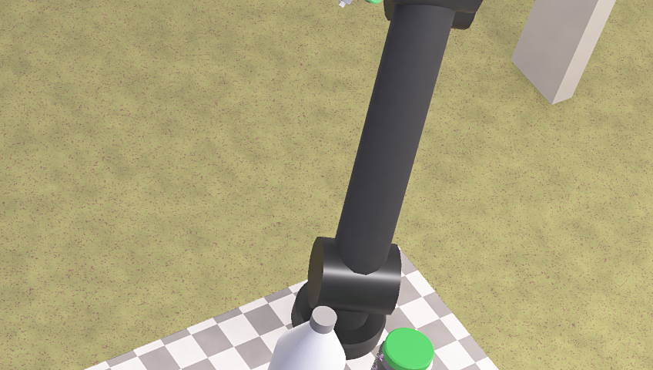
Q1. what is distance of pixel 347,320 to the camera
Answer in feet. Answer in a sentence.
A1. It's roughly 8.4 feet from the lens.

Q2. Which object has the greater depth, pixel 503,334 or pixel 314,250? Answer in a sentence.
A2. It would be pixel 503,334.

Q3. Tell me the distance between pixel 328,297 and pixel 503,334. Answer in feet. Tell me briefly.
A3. 4.7 feet

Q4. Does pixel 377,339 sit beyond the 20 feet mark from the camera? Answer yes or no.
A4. no

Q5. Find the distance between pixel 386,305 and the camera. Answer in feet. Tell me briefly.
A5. About 8.3 feet from the camera.

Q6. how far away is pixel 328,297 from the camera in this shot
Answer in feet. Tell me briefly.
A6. 8.3 feet from the camera.

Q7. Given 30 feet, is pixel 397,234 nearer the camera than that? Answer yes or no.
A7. yes

